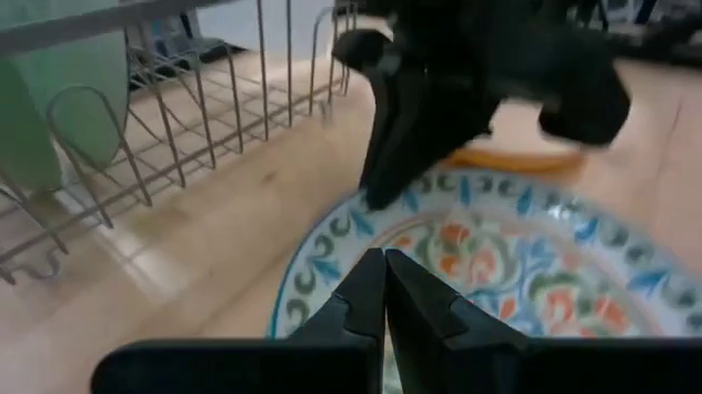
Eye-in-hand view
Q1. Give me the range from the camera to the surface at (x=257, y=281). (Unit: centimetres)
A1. ~21.5 centimetres

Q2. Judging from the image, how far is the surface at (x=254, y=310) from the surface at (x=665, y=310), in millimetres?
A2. ~208 millimetres

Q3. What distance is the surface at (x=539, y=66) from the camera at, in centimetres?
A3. ~13.7 centimetres

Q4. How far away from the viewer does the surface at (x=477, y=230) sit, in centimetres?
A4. ~22.0 centimetres

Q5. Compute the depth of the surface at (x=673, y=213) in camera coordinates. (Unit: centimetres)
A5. ~24.4 centimetres

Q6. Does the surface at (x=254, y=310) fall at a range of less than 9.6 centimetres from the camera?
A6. no

